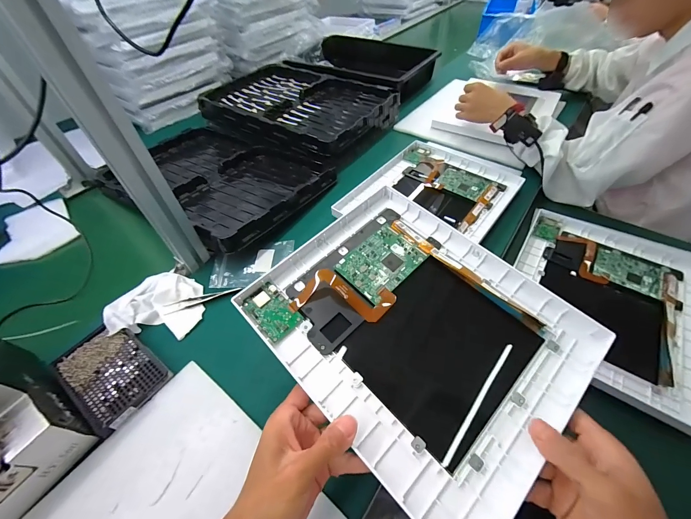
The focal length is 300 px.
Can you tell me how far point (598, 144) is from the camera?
555 mm

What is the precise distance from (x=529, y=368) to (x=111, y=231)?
0.890 m

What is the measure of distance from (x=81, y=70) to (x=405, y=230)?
1.225 feet

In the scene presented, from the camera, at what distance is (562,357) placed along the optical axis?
0.984 feet

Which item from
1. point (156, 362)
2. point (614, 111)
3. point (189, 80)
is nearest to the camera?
point (156, 362)

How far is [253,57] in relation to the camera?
0.953 metres

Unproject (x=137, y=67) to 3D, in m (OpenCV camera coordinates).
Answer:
(-0.503, -0.464, 0.724)

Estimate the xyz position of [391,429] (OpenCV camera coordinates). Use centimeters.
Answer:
(4.1, 15.2, 26.9)

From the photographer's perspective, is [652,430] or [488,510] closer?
[488,510]

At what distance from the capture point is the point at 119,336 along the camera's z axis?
418 millimetres

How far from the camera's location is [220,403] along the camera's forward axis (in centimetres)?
36.9

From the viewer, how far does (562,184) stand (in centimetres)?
59.6

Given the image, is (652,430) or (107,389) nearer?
(107,389)

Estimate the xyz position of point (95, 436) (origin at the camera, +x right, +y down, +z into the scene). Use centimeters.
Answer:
(-28.6, 20.2, 34.3)

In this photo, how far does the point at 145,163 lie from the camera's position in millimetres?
375

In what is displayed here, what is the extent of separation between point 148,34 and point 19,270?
23.02 inches

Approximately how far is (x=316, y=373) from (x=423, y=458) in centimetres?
11.8

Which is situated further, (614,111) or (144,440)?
(614,111)

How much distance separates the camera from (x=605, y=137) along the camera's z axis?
0.550 m

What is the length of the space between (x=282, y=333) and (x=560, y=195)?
0.622 m

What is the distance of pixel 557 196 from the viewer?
616mm

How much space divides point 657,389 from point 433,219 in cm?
35.9

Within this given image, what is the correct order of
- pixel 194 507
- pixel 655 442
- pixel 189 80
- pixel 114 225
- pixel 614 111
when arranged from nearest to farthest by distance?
pixel 194 507, pixel 655 442, pixel 614 111, pixel 114 225, pixel 189 80
